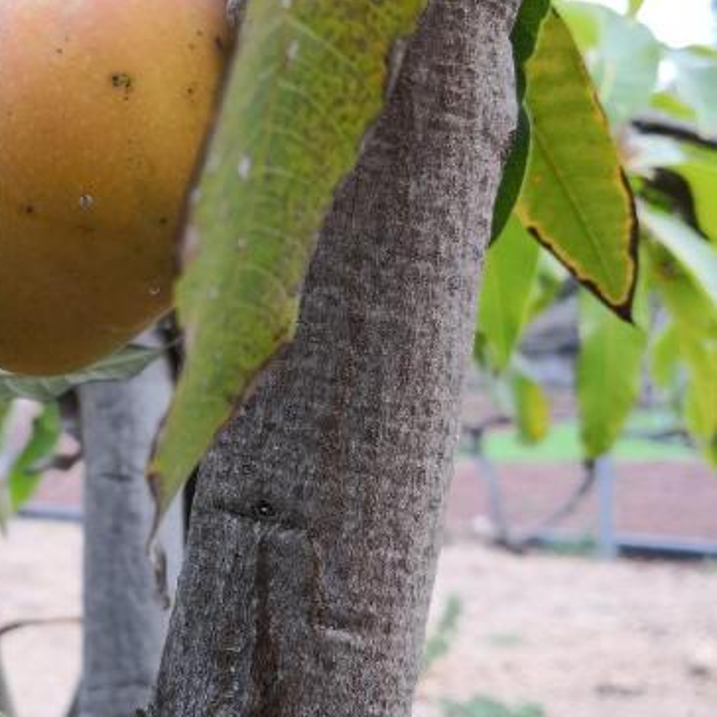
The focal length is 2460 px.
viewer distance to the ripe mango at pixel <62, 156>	580 mm
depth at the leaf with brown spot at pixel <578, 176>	711 mm
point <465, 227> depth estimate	548 mm
